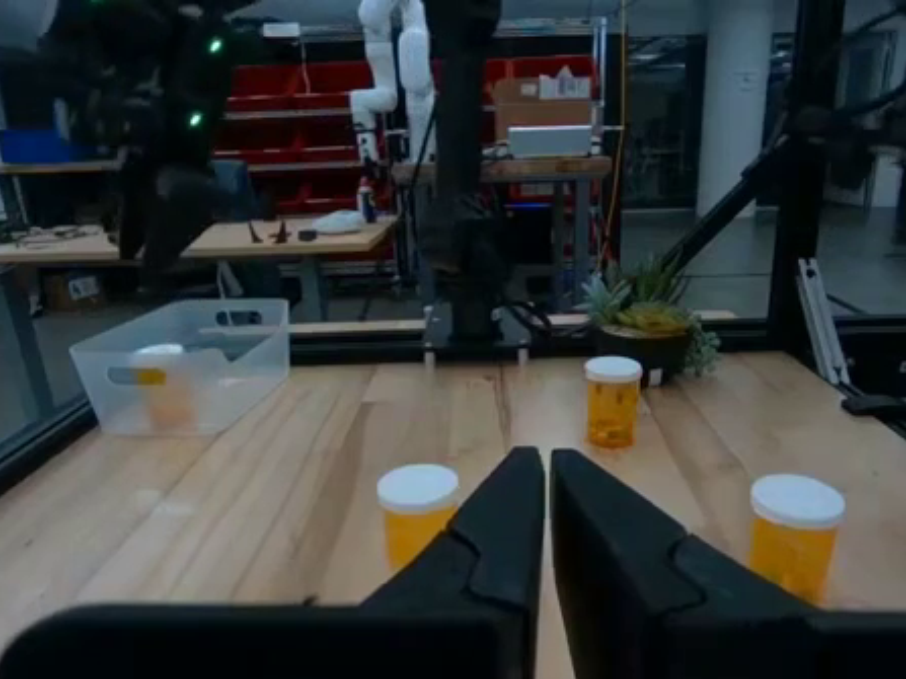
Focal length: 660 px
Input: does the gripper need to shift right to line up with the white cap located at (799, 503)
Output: Yes
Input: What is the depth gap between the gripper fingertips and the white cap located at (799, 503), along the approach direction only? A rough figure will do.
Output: 8 in in the pointing direction.
